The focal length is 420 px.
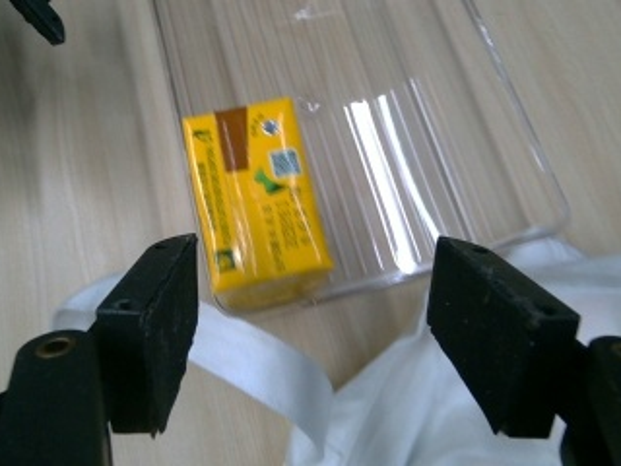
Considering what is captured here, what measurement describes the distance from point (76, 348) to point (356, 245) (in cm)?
20.4

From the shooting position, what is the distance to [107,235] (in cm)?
24.5

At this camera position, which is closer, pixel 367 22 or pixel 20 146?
pixel 20 146

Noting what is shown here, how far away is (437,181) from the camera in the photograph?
27.0 centimetres

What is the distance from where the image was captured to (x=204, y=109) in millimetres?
272

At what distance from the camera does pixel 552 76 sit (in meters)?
0.297

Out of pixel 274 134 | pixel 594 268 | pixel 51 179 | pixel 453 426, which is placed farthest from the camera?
pixel 51 179

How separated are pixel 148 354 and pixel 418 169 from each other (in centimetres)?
23.2

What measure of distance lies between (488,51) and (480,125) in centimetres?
5.8

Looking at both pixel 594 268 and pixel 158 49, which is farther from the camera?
pixel 158 49

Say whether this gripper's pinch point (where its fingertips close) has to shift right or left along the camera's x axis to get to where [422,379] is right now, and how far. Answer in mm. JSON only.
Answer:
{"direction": "right", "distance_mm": 56}

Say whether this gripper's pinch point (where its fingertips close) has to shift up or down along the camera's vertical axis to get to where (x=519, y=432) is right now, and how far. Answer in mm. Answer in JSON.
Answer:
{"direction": "down", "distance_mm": 28}

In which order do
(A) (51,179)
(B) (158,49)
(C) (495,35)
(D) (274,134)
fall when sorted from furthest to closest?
(C) (495,35)
(B) (158,49)
(A) (51,179)
(D) (274,134)

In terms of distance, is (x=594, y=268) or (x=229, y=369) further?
(x=594, y=268)

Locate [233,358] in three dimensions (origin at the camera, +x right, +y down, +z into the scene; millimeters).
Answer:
(-29, 46, 154)

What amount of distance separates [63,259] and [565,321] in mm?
253

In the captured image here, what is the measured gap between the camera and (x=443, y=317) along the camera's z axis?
3.81 inches

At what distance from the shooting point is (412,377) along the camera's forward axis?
8.54 inches

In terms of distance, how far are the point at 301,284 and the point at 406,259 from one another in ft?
0.343

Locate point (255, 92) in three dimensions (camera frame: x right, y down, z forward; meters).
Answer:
(-0.037, -0.093, 0.277)

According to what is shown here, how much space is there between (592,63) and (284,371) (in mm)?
298

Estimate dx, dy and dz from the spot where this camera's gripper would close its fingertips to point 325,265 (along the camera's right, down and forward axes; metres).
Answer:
(0.006, 0.004, 0.033)

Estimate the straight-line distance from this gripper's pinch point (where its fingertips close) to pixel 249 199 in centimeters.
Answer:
4.4

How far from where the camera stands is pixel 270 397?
6.04 inches

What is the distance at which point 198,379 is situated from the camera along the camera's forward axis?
0.227 meters

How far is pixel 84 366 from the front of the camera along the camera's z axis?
0.057 m

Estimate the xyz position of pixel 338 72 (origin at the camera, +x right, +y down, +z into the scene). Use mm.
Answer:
(18, -108, 286)
